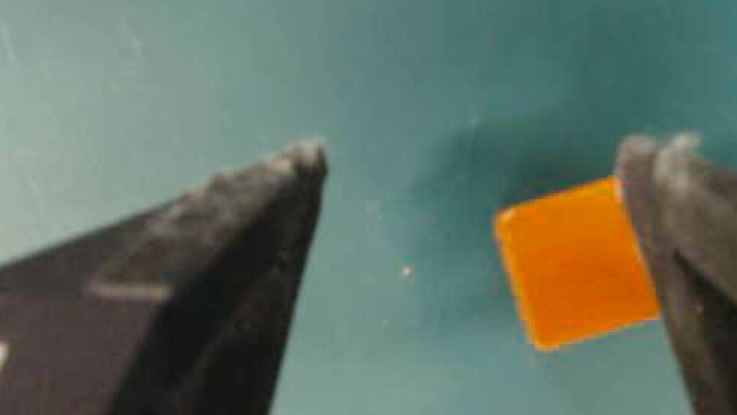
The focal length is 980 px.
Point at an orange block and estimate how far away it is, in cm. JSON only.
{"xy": [574, 261], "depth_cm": 15.4}
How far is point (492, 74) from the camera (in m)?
0.178
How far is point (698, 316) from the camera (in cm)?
12.9
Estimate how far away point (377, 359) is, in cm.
17.6
